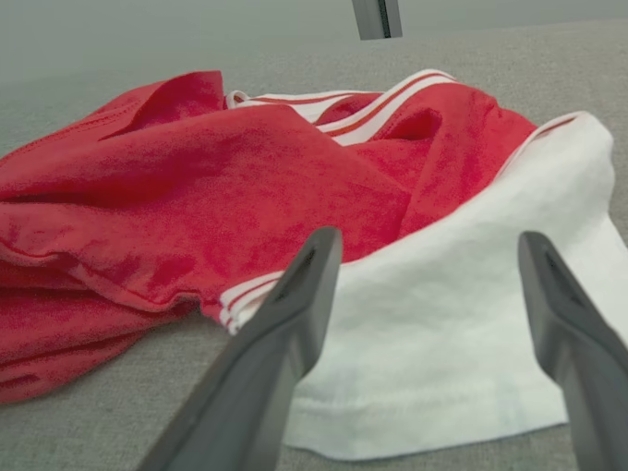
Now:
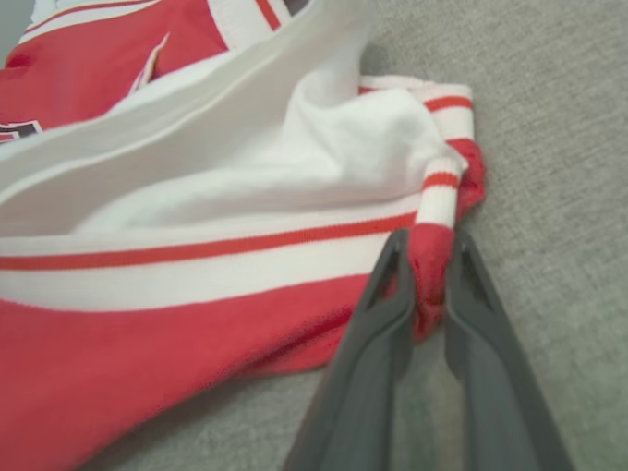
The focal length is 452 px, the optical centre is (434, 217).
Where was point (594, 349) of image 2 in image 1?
out of view
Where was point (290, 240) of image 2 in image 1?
hidden
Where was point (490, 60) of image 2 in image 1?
out of view
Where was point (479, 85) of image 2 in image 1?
out of view
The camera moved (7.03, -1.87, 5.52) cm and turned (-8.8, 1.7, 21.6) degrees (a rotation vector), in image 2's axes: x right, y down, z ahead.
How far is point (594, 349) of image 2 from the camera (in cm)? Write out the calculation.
Match in image 1: out of view, so can't triangulate
Estimated depth ≈ 8.2 cm
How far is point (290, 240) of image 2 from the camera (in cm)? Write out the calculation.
Match in image 1: hidden, so can't triangulate
Estimated depth ≈ 10.2 cm
